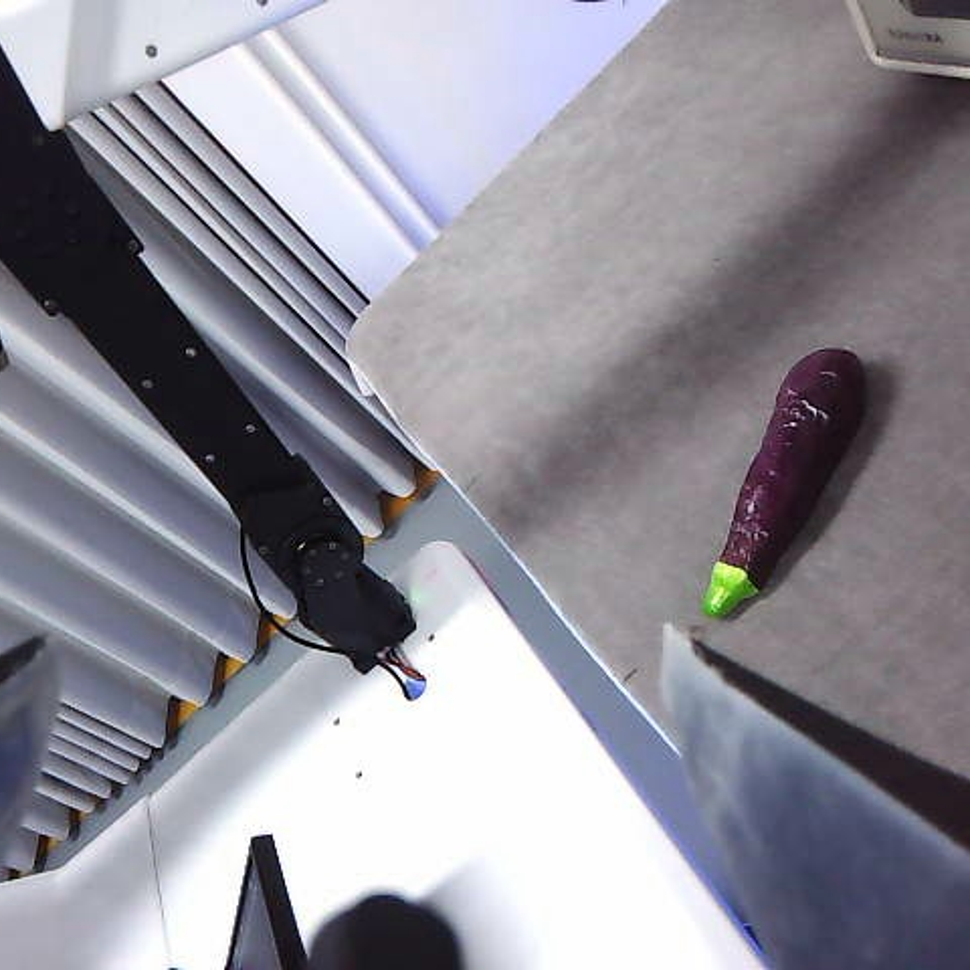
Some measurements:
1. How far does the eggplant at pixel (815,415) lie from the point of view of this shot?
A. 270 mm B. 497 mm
B.
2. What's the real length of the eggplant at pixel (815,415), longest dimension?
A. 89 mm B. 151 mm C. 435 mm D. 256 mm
B.
